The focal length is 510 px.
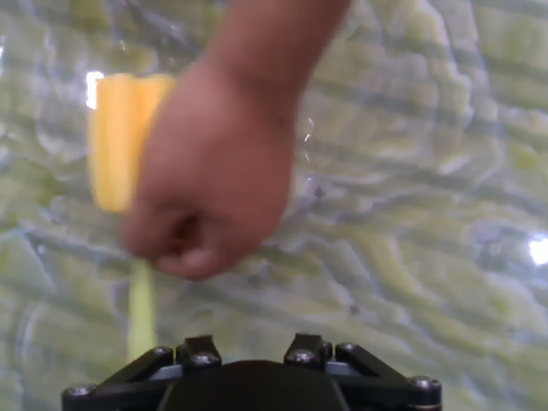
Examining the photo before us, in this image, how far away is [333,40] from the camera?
1.132 feet

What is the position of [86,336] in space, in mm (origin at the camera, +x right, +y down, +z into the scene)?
(-137, 95, 375)

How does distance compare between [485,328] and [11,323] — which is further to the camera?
[11,323]

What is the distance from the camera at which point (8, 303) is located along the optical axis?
38.3 cm

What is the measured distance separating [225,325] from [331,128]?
154 mm

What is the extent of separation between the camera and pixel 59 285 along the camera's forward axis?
1.237ft

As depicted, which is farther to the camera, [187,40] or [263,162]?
[187,40]

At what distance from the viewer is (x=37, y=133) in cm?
37.7

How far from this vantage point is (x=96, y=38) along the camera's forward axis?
36.9cm

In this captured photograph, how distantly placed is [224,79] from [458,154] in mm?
190

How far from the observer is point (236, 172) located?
8.73 inches

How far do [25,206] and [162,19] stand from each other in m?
0.169

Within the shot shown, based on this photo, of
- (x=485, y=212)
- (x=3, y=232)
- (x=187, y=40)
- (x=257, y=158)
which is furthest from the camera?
(x=3, y=232)

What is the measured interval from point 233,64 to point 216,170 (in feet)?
0.146

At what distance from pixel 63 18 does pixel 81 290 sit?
0.198m

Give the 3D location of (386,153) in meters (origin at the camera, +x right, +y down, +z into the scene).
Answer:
(0.074, -0.034, 0.342)

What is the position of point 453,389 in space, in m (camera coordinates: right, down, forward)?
(0.116, 0.119, 0.338)

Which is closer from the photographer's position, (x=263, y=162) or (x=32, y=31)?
(x=263, y=162)

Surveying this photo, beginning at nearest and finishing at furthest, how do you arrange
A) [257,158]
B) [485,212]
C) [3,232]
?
[257,158] < [485,212] < [3,232]

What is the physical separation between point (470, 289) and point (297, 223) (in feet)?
0.390

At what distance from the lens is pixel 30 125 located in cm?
37.8

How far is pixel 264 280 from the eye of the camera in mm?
355

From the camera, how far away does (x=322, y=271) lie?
1.145ft
